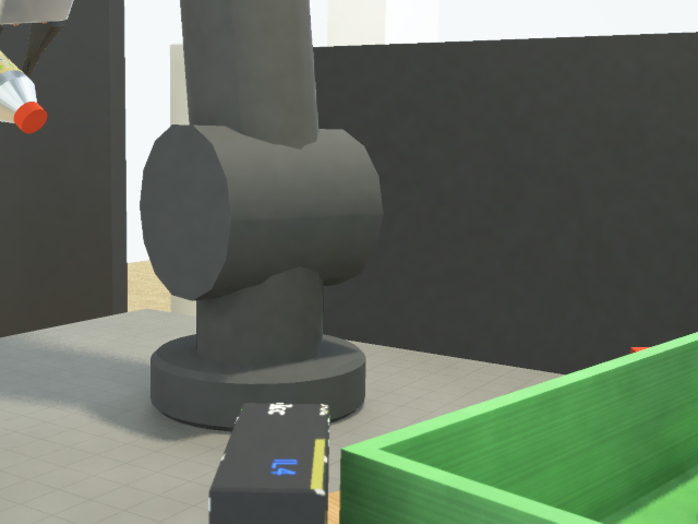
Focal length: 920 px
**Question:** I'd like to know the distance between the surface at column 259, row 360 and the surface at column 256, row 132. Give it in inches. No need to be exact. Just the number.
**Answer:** 6

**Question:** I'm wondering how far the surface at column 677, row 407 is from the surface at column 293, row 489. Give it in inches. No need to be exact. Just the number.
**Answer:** 12

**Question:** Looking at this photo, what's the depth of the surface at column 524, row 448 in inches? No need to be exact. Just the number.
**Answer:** 15

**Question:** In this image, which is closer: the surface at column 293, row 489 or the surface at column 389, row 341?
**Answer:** surface at column 293, row 489

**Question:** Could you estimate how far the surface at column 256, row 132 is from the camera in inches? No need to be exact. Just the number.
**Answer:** 22

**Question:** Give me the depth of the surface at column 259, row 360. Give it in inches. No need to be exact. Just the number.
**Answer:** 23

